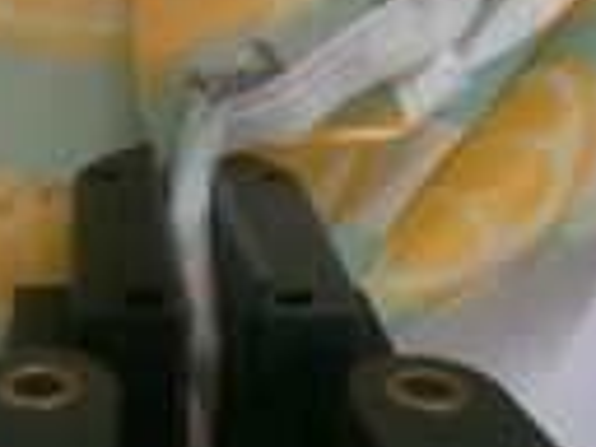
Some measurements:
The surface at (412,304) appears at a camera distance of 14.3 centimetres.
Measured from the camera, the surface at (412,146) is 14.0 centimetres away.
Of the surface at (365,235) and the surface at (370,374), the lower depth value goes to the surface at (370,374).
The z-distance from the camera to the surface at (370,188) is 13.7 centimetres.
Between the surface at (365,235) and the surface at (370,188), the distance is 0.7 centimetres.
Seen from the camera, the surface at (412,62) lies at a depth of 13.0 centimetres.
